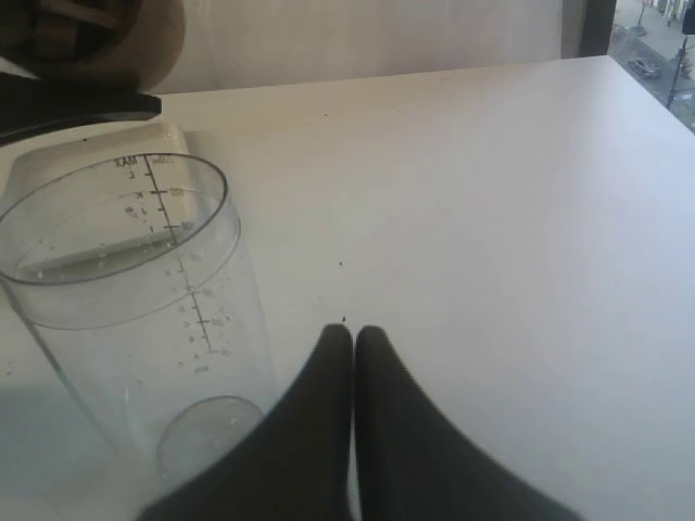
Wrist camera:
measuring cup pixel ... (130, 294)
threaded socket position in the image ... Not visible.
